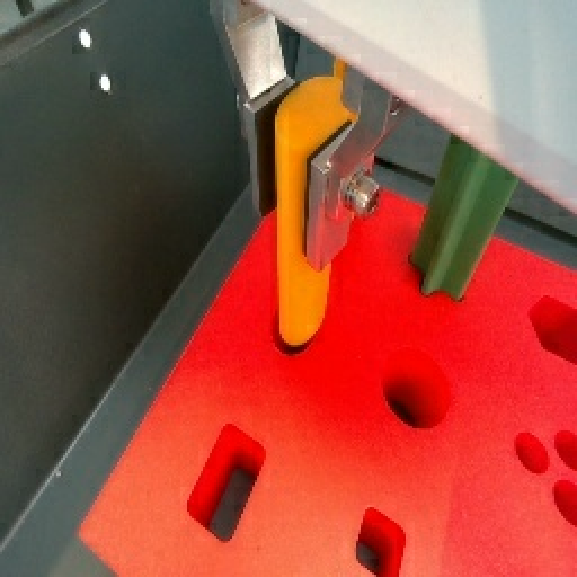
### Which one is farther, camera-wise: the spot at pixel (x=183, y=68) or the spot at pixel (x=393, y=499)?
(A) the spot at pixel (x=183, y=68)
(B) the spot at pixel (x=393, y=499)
A

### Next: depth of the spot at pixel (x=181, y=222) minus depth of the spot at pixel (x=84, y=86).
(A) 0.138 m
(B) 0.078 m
B

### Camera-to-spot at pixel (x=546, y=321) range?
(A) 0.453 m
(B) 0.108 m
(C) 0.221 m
C

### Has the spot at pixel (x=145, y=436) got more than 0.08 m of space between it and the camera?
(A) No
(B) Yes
B

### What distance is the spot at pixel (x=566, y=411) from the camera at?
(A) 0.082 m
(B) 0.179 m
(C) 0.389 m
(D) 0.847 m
B

